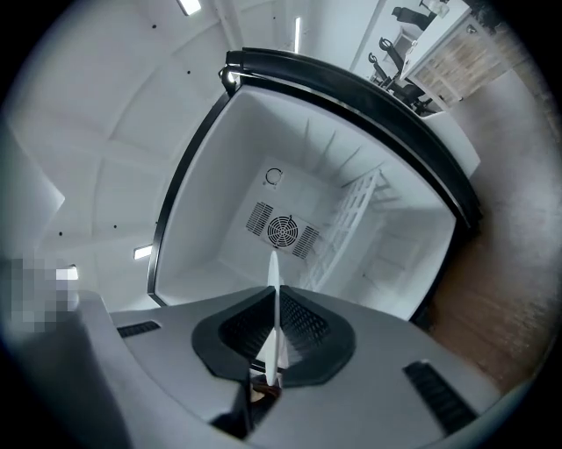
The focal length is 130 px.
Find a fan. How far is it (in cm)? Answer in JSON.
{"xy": [282, 230], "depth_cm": 36.0}
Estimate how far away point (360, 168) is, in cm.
19.4
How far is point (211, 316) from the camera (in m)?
0.06
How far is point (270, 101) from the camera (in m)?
0.15
